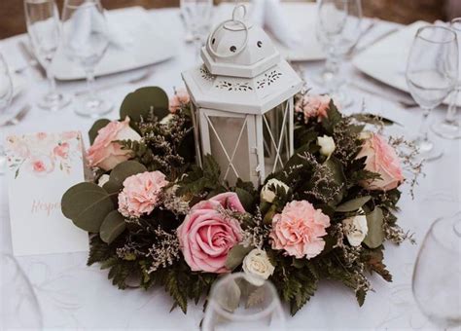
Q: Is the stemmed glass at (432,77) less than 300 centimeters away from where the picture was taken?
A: yes
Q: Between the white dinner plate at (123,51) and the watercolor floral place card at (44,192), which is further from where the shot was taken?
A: Farther: the white dinner plate
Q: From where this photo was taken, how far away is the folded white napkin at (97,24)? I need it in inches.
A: 55.3 inches from the camera.
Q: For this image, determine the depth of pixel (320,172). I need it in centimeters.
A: Close to 110.5 centimeters.
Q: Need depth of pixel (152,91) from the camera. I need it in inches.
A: I'd estimate 51.1 inches.
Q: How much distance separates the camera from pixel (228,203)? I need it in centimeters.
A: Around 109.6 centimeters.
